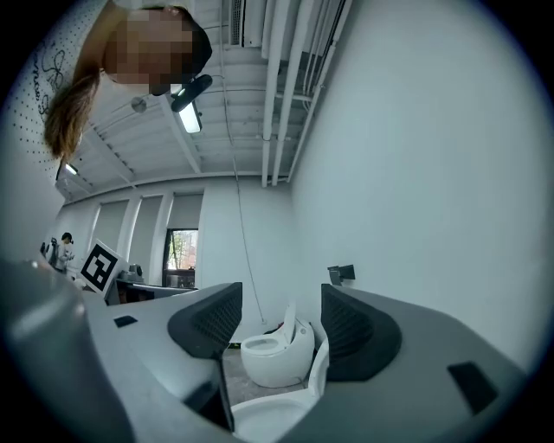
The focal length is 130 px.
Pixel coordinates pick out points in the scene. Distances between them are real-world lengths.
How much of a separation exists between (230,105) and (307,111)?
3.023ft

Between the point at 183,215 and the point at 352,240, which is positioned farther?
the point at 183,215

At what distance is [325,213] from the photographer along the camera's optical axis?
113.0cm

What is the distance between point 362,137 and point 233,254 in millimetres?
1903

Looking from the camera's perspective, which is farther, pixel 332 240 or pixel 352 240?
pixel 332 240

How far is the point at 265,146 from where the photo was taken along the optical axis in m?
1.484

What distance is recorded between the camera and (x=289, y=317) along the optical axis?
106.0 cm

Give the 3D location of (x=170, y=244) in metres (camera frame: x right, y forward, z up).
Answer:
(-1.971, 2.004, -0.441)

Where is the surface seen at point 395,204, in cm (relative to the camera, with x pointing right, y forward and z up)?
(52.1, 46.6, 7.1)

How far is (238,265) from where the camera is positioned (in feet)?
5.717

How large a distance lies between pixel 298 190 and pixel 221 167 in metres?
1.439

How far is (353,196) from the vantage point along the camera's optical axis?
754 mm

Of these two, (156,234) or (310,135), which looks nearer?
(310,135)

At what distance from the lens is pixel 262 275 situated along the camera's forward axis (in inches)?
67.92

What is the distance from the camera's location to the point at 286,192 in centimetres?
227.0

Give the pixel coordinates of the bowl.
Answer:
[264,420]

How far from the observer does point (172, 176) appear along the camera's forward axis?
1.935 m

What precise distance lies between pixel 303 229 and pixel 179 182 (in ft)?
7.945
